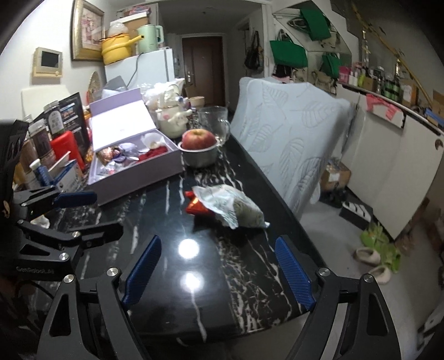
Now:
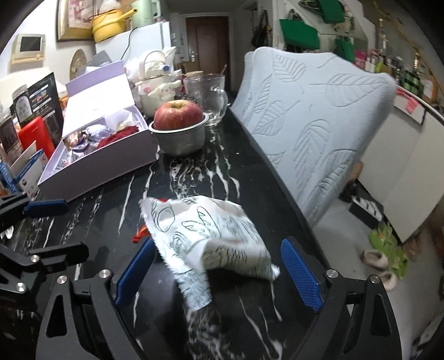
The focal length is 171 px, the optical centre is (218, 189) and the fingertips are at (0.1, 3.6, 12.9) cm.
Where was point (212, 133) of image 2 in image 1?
[219, 152]
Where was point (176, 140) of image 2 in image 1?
[199, 157]
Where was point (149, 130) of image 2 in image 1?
[180, 150]
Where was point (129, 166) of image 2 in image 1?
[164, 175]
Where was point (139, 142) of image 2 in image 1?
[172, 158]
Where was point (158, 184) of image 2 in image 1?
[189, 185]
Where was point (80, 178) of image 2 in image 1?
[125, 182]
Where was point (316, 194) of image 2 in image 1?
[296, 192]
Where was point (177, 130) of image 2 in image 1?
[200, 150]
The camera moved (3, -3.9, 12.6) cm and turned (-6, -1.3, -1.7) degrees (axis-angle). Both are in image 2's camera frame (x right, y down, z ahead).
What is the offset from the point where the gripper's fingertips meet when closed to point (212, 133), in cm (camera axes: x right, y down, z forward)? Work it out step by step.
In image 1: (219, 152)
Lens distortion: too large to triangulate
Depth by eye ≈ 32.8 cm
Right of the camera ≈ -1.2 cm
Down from the camera ≈ -11.0 cm
Offset = (right, down, depth) - fingertips = (-1.2, -11.0, 32.8) - (0.1, 3.6, 12.9) = (-1.3, -14.6, 19.9) cm
Would the fingertips close on that exact spot? no
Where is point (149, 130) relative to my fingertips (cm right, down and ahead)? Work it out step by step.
In image 1: (180, 150)
Lens distortion: too large to triangulate
Depth by eye ≈ 23.5 cm
Right of the camera ≈ -10.5 cm
Down from the camera ≈ -8.9 cm
Offset = (right, down, depth) - fingertips = (-10.5, -8.9, 23.5) - (0.1, 3.6, 12.9) = (-10.6, -12.5, 10.6) cm
Would the fingertips close on that exact spot? no
